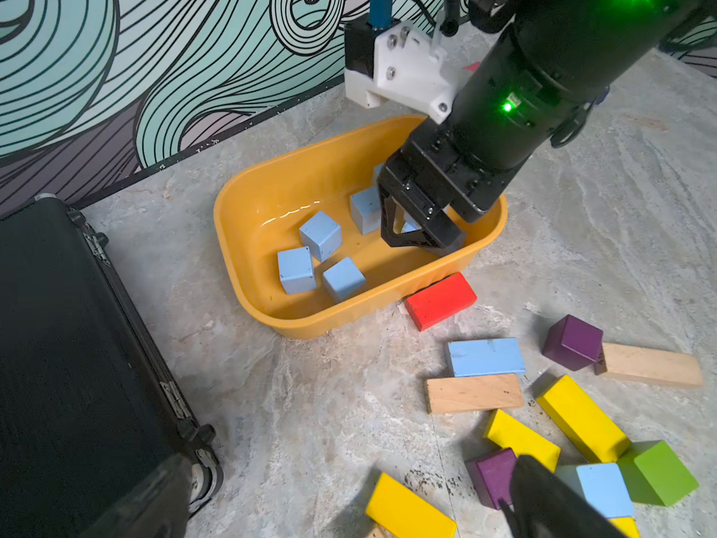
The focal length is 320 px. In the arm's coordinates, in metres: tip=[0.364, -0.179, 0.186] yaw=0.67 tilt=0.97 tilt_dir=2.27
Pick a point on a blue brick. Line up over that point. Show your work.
Blue brick: at (481, 356)
Where the gripper would land: (359, 468)
Gap right in the image ≈ 0.107 m
Gap up in the image ≈ 0.079 m
Image right, in the arm's axes = (cos(yaw), sin(yaw)) = (cos(0.67), sin(0.67)) = (0.784, 0.621)
Image up, in the arm's axes = (-sin(yaw), cos(yaw)) = (-0.621, 0.784)
Move = gap right · image right + gap up · image up = 0.107 · (0.784, 0.621) + 0.079 · (-0.621, 0.784) = (0.035, 0.128) m
Goal = tip + move = (0.364, -0.179) + (0.035, 0.128) = (0.399, -0.051) m
Distance to move = √(0.035² + 0.128²) = 0.133 m
Already lined up (within 0.02 m)? 0.133 ≥ 0.02, so no
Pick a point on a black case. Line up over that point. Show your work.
Black case: at (53, 446)
Where the gripper would land: (359, 468)
Gap right in the image ≈ -0.196 m
Gap up in the image ≈ 0.012 m
Image right, in the arm's axes = (cos(yaw), sin(yaw)) = (cos(0.67), sin(0.67)) = (0.784, 0.621)
Image up, in the arm's axes = (-sin(yaw), cos(yaw)) = (-0.621, 0.784)
Move = gap right · image right + gap up · image up = -0.196 · (0.784, 0.621) + 0.012 · (-0.621, 0.784) = (-0.161, -0.112) m
Goal = tip + move = (0.364, -0.179) + (-0.161, -0.112) = (0.203, -0.291) m
Distance to move = √((-0.161)² + (-0.112)²) = 0.196 m
Already lined up (within 0.02 m)? 0.196 ≥ 0.02, so no
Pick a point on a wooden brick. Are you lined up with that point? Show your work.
Wooden brick: at (481, 392)
Where the gripper would land: (359, 468)
Gap right in the image ≈ 0.102 m
Gap up in the image ≈ 0.051 m
Image right, in the arm's axes = (cos(yaw), sin(yaw)) = (cos(0.67), sin(0.67)) = (0.784, 0.621)
Image up, in the arm's axes = (-sin(yaw), cos(yaw)) = (-0.621, 0.784)
Move = gap right · image right + gap up · image up = 0.102 · (0.784, 0.621) + 0.051 · (-0.621, 0.784) = (0.048, 0.103) m
Goal = tip + move = (0.364, -0.179) + (0.048, 0.103) = (0.412, -0.076) m
Distance to move = √(0.048² + 0.103²) = 0.114 m
Lined up (within 0.02 m)? 0.114 ≥ 0.02, so no
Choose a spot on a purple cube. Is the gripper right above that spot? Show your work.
Purple cube: at (573, 338)
Where the gripper would land: (359, 468)
Gap right in the image ≈ 0.179 m
Gap up in the image ≈ 0.087 m
Image right, in the arm's axes = (cos(yaw), sin(yaw)) = (cos(0.67), sin(0.67)) = (0.784, 0.621)
Image up, in the arm's axes = (-sin(yaw), cos(yaw)) = (-0.621, 0.784)
Move = gap right · image right + gap up · image up = 0.179 · (0.784, 0.621) + 0.087 · (-0.621, 0.784) = (0.086, 0.179) m
Goal = tip + move = (0.364, -0.179) + (0.086, 0.179) = (0.450, 0.000) m
Distance to move = √(0.086² + 0.179²) = 0.199 m
Lined up (within 0.02 m)? 0.199 ≥ 0.02, so no
